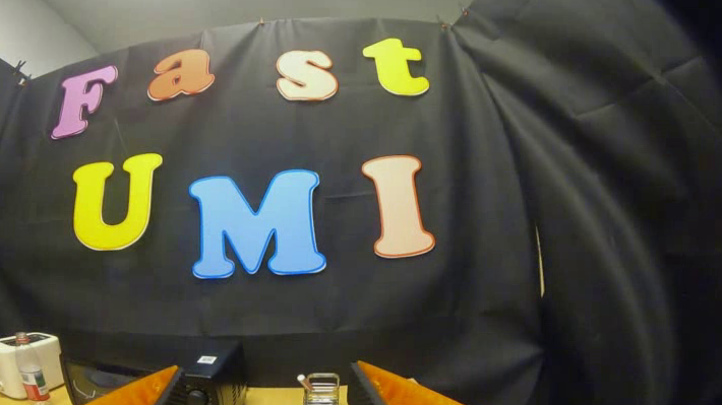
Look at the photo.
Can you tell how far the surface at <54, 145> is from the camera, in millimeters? Estimated at 718 mm.
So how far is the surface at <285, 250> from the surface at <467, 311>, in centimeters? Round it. I'd say 51 cm.
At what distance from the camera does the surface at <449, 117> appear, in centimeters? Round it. It's 93 cm away.
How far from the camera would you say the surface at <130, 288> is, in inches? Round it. Close to 26 in.
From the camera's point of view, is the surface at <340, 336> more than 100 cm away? No.
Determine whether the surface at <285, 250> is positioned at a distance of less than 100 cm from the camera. Yes.
